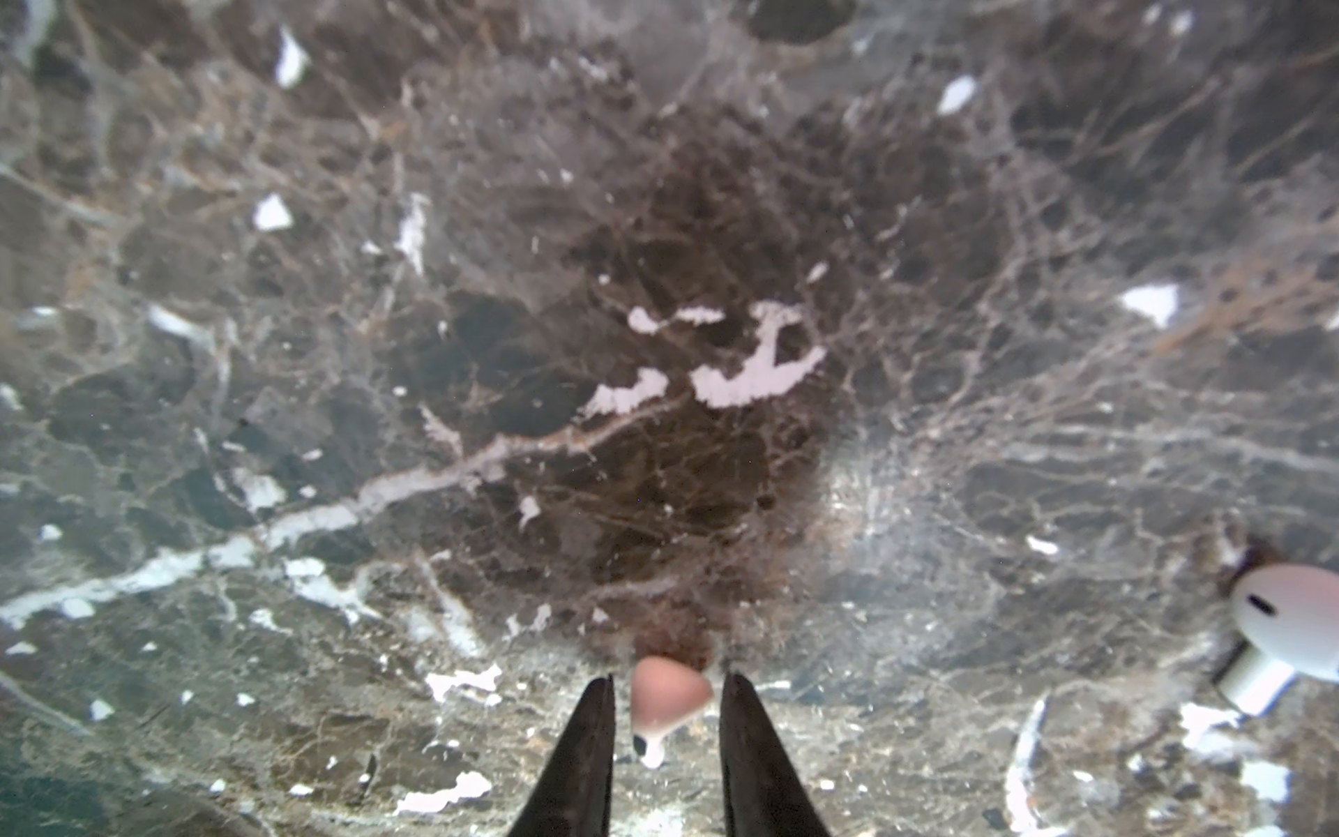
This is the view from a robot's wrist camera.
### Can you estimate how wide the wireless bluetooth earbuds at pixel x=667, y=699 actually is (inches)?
Around 0.7 inches

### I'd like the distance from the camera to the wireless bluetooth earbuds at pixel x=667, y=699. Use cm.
Around 9.6 centimetres

